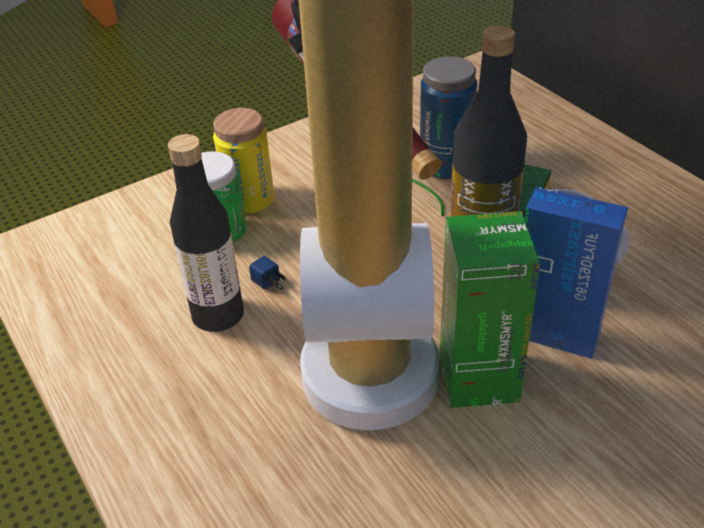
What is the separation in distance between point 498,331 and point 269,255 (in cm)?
35.6

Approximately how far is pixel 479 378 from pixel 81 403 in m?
0.408

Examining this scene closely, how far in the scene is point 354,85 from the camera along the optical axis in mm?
623

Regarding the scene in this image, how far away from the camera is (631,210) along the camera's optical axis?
1087 millimetres

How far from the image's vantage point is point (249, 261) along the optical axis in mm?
1042

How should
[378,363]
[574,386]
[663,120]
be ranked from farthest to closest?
[663,120] → [574,386] → [378,363]

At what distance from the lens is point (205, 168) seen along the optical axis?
101.3 cm

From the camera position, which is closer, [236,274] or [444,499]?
[444,499]

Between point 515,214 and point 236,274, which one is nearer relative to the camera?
point 515,214

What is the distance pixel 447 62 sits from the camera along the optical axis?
3.567 ft

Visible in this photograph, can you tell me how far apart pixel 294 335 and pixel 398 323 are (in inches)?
8.28

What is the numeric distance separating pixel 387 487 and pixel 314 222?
0.404m

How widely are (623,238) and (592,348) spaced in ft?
0.442

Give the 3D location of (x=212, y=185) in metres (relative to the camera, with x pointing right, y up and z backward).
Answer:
(-0.163, 0.092, -0.998)

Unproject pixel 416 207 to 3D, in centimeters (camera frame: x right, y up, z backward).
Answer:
(8.4, 7.4, -110.9)

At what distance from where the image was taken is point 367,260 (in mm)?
734

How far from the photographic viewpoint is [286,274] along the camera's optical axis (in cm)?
102.2

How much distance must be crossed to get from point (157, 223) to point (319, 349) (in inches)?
13.49

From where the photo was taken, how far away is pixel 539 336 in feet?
3.001

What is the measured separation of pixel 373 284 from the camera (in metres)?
0.753

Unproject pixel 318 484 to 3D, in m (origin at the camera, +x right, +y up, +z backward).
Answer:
(-0.032, -0.206, -0.802)

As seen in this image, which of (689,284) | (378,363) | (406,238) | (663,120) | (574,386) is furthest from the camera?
(663,120)
